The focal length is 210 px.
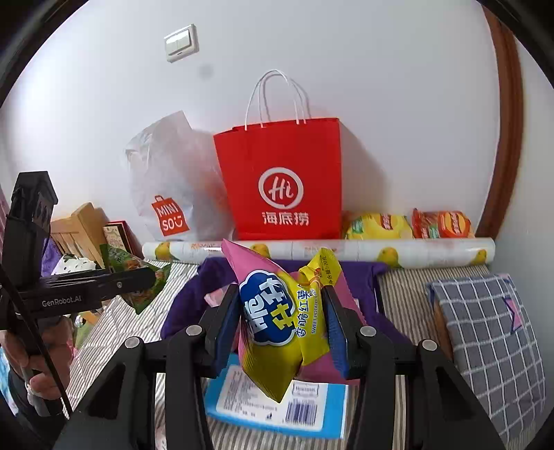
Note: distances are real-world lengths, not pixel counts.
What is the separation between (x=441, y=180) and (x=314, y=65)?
39.8cm

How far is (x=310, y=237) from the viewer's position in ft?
1.439

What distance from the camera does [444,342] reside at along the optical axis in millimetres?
227

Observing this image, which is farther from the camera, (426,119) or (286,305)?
(426,119)

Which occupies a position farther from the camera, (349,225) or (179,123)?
(349,225)

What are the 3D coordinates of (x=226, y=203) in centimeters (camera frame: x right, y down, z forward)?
(-12.8, -7.5, 47.9)

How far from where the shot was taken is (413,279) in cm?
36.1

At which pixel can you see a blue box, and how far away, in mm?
(277, 408), 167 mm

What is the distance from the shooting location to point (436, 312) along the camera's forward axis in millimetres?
275

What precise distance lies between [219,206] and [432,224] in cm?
50.2

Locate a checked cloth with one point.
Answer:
(492, 332)

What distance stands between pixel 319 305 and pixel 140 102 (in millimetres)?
648

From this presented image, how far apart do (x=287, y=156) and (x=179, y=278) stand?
0.350 metres

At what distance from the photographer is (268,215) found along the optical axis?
433 mm

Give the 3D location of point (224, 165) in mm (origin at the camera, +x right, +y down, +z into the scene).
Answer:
(-108, -132, 381)

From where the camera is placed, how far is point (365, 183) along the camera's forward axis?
18.22 inches

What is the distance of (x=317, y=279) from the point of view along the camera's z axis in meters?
0.114

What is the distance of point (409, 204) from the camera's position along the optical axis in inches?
18.33
